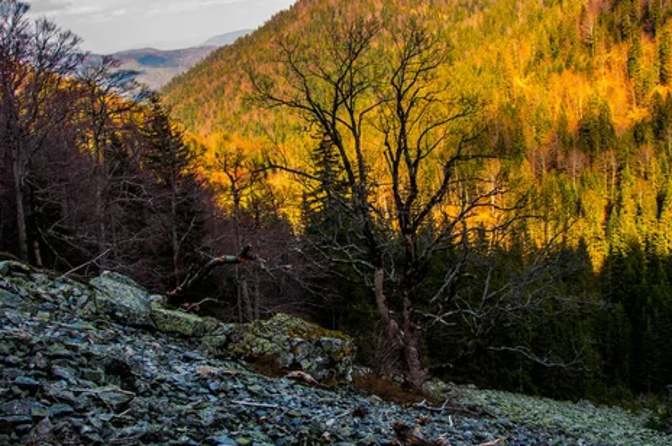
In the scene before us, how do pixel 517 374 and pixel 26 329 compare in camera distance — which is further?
pixel 517 374

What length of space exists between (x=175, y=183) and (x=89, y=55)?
24.9 feet

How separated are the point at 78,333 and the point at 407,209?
7373 millimetres

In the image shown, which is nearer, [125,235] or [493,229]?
[493,229]

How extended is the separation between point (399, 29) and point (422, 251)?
18.1 ft

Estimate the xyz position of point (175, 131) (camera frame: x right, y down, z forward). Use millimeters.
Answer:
(-9537, -5512, 32406)

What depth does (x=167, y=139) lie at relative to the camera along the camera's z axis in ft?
99.1

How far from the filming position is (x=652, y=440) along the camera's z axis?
1247 inches

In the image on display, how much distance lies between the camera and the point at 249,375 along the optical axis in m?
9.84

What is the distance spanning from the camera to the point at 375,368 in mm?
22074

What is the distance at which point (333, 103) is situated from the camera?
42.3 ft

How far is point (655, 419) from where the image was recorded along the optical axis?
4106 cm

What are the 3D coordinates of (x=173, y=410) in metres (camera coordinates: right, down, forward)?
(-1.96, 2.26, 6.67)

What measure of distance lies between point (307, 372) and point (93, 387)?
5.39 meters

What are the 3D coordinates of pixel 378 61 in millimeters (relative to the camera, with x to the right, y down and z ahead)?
(1270, -4789, 15825)

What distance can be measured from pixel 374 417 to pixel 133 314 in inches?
219

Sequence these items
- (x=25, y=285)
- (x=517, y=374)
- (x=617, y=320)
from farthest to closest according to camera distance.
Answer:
(x=617, y=320), (x=517, y=374), (x=25, y=285)

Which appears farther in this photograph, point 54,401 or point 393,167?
point 393,167

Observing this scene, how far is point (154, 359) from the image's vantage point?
9.11 metres

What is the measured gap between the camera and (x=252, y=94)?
13.8 metres

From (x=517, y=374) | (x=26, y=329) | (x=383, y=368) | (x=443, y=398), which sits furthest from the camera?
(x=517, y=374)

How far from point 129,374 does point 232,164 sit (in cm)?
1833

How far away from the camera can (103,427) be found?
5.59m
